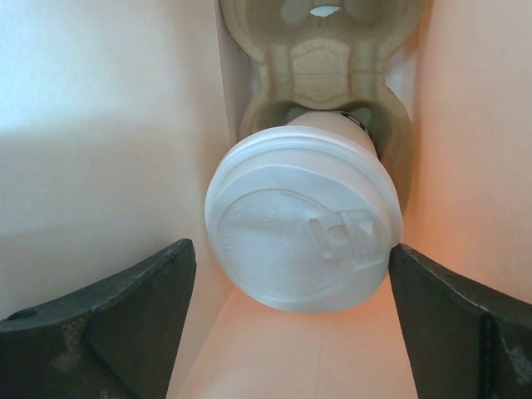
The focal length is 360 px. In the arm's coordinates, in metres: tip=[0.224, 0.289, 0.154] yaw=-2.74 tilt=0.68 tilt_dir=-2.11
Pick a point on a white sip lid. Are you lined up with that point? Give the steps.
White sip lid: at (303, 220)
Spot straight below the gripper: (290, 247)
Error right in the picture ≈ -0.002 m
Error up in the picture ≈ 0.019 m
Picture right, in the arm's axes = (cos(yaw), sin(yaw)) = (cos(-2.74), sin(-2.74)) = (-0.920, -0.391)
Picture up, in the arm's axes = (-sin(yaw), cos(yaw)) = (0.391, -0.920)
Move = error right × picture right + error up × picture up = -0.002 × (-0.920, -0.391) + 0.019 × (0.391, -0.920) = (0.009, -0.017) m
Goal = tip + move = (0.224, 0.289) + (0.009, -0.017) = (0.233, 0.272) m
Length of the move = √(0.009² + (-0.017)²) = 0.019 m
Lined up (within 0.02 m)? 0.019 < 0.02, so yes
